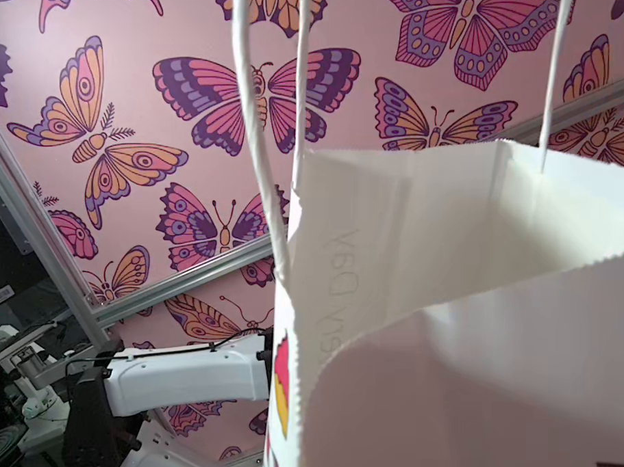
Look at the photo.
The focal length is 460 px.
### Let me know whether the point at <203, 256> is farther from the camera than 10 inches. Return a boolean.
True

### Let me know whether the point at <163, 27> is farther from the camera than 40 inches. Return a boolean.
False

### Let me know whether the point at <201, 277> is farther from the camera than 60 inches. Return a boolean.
False

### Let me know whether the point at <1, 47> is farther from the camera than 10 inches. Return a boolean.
True

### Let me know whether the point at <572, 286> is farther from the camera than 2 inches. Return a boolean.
True

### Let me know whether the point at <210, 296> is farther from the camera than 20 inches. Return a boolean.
True

